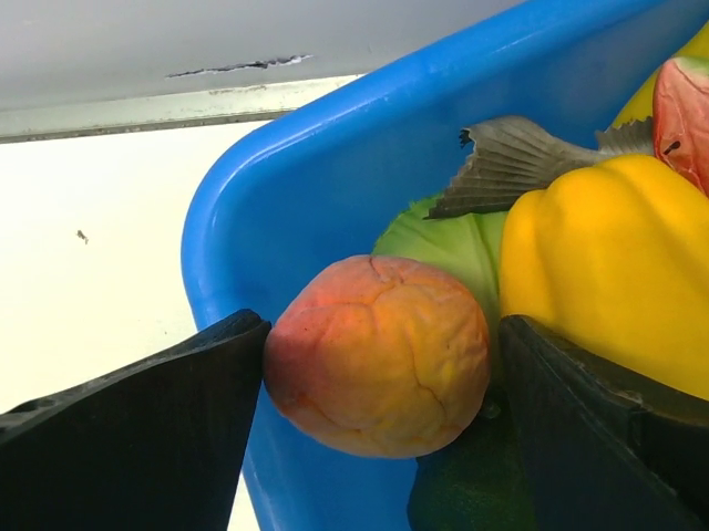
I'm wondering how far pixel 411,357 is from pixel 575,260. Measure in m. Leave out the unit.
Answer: 0.051
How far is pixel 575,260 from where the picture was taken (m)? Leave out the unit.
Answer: 0.124
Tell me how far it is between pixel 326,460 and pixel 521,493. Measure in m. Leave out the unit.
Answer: 0.063
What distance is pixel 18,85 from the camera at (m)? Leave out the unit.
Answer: 0.358
